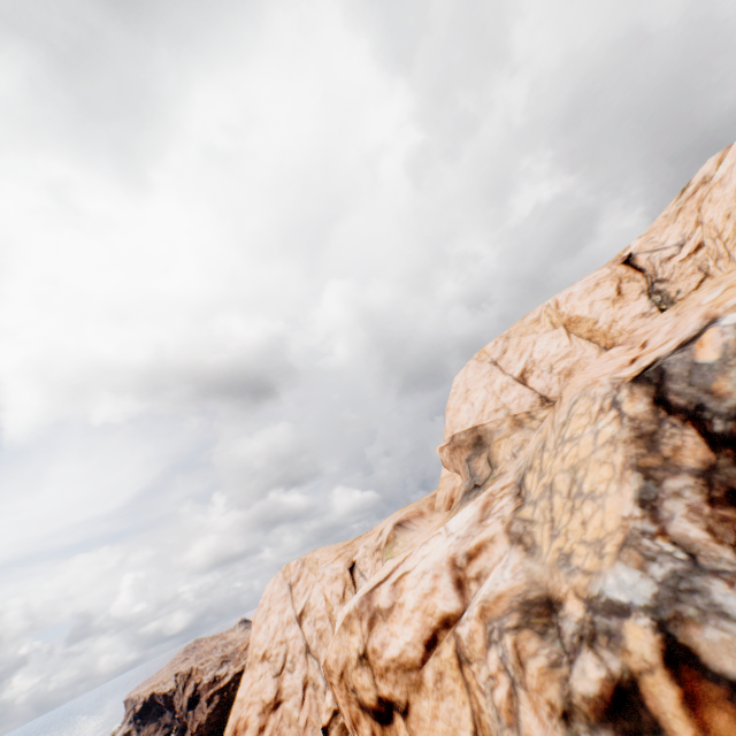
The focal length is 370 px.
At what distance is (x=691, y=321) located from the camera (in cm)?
1246

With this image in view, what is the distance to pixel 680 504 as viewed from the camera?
923 cm

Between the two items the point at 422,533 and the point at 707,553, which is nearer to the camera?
the point at 707,553

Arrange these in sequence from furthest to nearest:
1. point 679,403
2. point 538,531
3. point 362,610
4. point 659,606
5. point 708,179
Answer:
point 708,179 → point 362,610 → point 538,531 → point 679,403 → point 659,606

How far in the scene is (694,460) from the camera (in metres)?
9.68

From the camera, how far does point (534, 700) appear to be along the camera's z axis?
9719mm

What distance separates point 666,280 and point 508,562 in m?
22.9

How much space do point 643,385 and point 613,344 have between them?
62.5ft

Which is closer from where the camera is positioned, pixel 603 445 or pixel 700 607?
pixel 700 607

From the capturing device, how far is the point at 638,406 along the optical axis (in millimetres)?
11031

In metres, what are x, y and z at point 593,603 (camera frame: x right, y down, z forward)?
(5.81, 6.05, 9.47)

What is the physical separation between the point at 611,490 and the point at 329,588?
37256 mm

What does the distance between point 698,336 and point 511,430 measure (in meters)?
19.9

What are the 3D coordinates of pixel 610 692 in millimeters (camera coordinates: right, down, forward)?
(5417, 7269, 8234)

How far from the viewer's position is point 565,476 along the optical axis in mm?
12312

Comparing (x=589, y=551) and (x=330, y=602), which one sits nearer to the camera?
(x=589, y=551)

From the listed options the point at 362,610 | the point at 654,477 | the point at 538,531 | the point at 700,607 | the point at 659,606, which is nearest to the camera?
the point at 700,607

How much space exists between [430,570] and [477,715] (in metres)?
4.38

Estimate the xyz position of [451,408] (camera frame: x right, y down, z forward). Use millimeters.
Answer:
(9381, 4594, 41406)

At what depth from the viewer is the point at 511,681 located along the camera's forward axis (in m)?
10.4

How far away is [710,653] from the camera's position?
23.1 ft

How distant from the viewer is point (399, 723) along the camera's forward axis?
45.8ft

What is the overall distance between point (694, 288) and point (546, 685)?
24.0 metres
